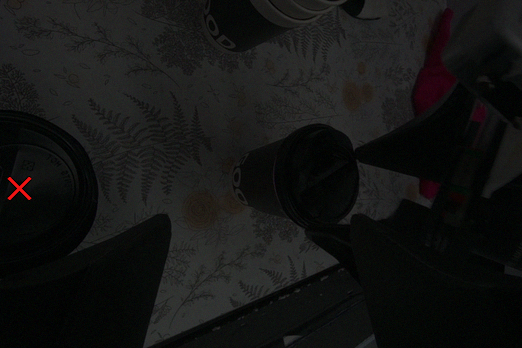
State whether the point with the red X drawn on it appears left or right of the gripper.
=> left
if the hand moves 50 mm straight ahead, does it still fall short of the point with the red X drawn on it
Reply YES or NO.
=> NO
